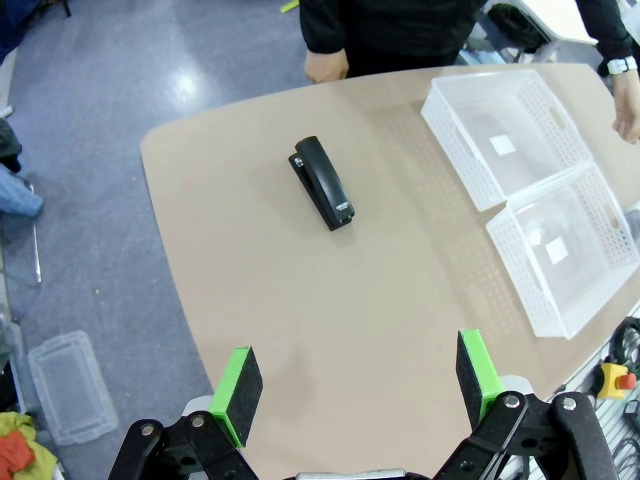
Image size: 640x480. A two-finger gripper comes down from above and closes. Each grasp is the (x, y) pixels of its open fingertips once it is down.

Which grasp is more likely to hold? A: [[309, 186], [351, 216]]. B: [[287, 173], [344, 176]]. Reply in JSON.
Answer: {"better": "B", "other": "too_narrow"}

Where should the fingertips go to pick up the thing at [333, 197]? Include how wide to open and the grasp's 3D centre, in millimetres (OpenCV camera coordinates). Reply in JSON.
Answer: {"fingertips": [[300, 193], [340, 173]], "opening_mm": 62, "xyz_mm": [-1, -80, 459]}

